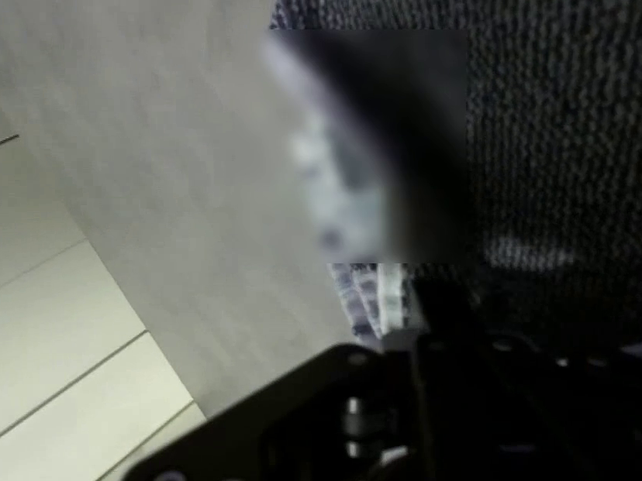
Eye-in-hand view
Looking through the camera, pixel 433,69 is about 6 inches away.
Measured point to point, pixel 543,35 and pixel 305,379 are 4 inches apart.
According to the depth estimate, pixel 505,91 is 6 inches from the camera.
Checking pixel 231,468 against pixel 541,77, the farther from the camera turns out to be pixel 541,77.
